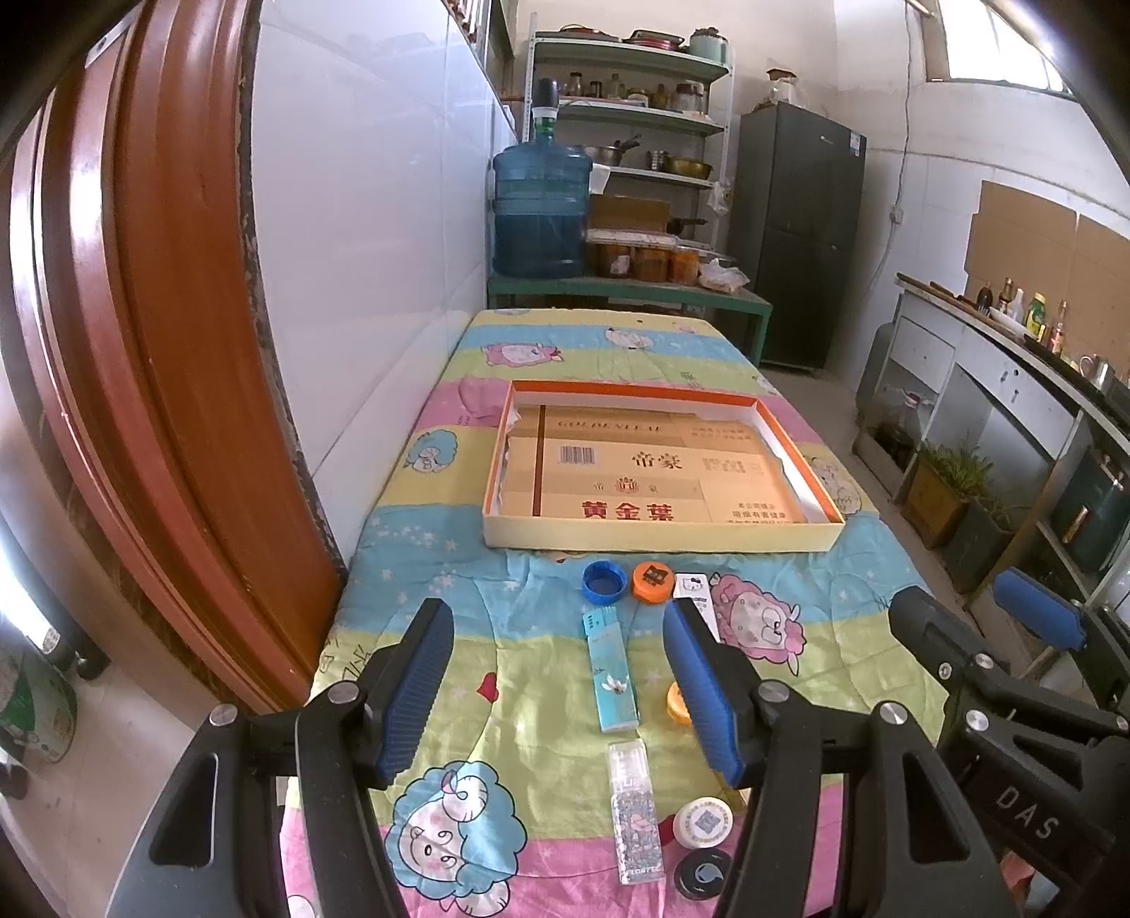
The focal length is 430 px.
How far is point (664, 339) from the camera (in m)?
0.726
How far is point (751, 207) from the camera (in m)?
1.669
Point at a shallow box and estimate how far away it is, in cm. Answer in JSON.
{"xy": [594, 467], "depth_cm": 39.7}
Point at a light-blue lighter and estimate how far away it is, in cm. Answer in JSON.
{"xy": [614, 690], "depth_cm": 22.9}
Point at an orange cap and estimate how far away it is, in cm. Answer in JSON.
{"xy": [653, 581], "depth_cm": 28.9}
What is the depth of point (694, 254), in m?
1.084
